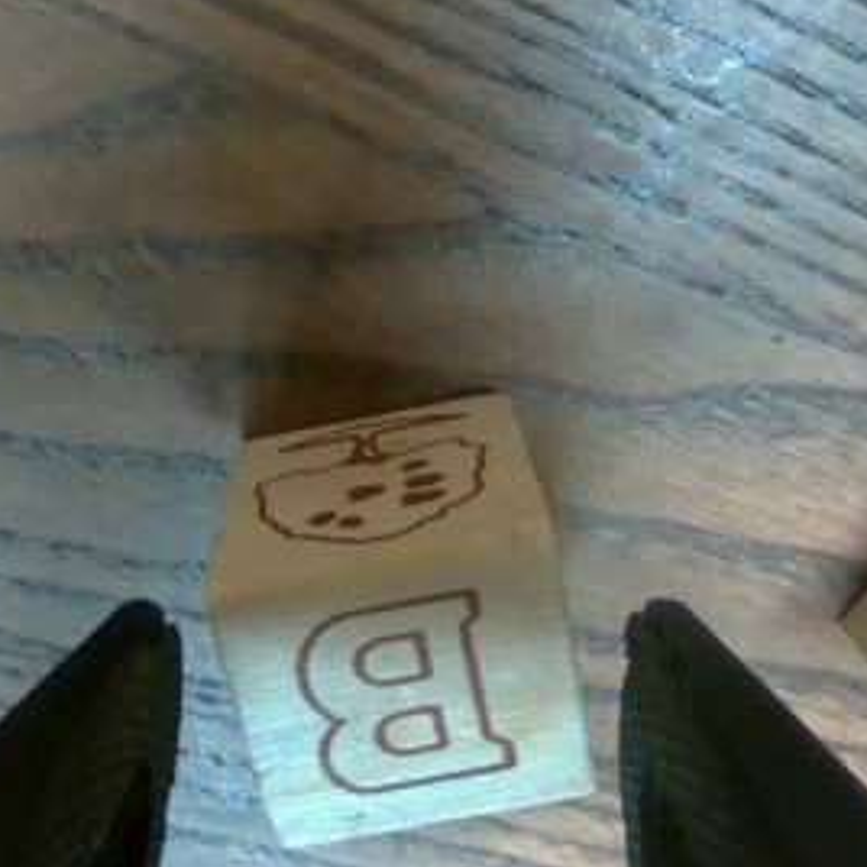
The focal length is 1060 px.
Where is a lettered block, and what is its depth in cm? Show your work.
Location: (386, 574)
Endpoints: (220, 653), (561, 590)
Size in pixels = √((561 − 220)² + (653 − 590)²) = 347 px
True size ≈ 2.9 cm
Distance from the camera = focal length × true size / size in pixels = 1060 × 2.9 / 347 = 8.9 cm
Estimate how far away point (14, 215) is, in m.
0.111
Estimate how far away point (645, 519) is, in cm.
12.1
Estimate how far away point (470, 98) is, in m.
0.108
